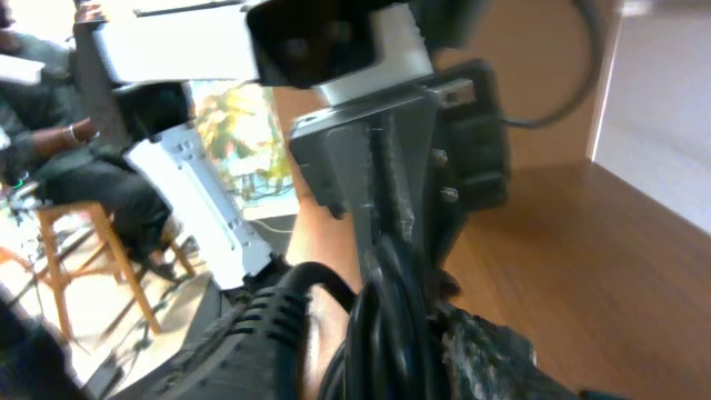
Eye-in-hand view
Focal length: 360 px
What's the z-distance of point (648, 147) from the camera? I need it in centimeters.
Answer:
78.9cm
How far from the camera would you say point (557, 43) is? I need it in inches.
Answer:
33.6in
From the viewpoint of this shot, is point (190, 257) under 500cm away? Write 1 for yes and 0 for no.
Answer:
1
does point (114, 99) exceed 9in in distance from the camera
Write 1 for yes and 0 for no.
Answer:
1
